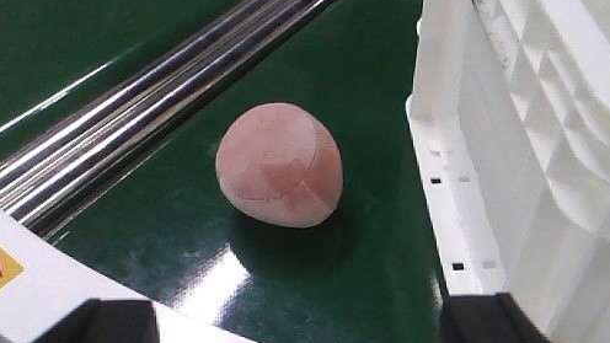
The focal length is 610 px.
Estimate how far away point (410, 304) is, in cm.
38.5
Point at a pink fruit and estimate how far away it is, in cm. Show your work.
Pixel: (279, 164)
Opposite edges: (215, 165), (342, 165)
Size in the image = 342 − 215 = 127 px
True size ≈ 8.4 cm
Distance from the camera = focal length × true size ÷ size in the image = 610 × 8.4 ÷ 127 = 40.3 cm
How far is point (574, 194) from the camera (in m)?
0.218
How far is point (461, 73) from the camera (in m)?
0.403
